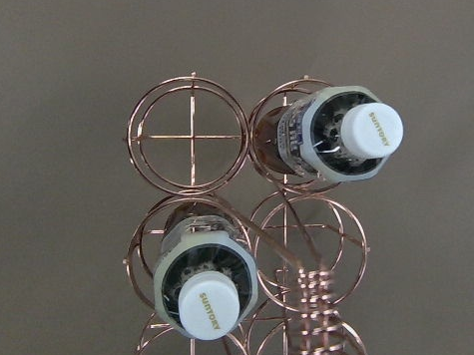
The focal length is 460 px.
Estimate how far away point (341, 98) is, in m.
0.277
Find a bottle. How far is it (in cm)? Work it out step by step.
Location: (336, 114)
Endpoints: (325, 88), (330, 181)
Apparent span = sqrt((330 - 325)**2 + (181 - 88)**2) = 93 px
Real span ~ 5.7 cm
Depth = focal length * real span / apparent span = 460 * 5.7 / 93 = 28.2 cm
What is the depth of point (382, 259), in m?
0.551
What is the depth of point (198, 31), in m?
0.513
